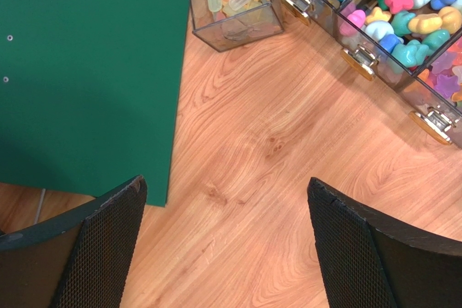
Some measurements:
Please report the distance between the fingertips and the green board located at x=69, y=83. Approximately 31.5 cm.
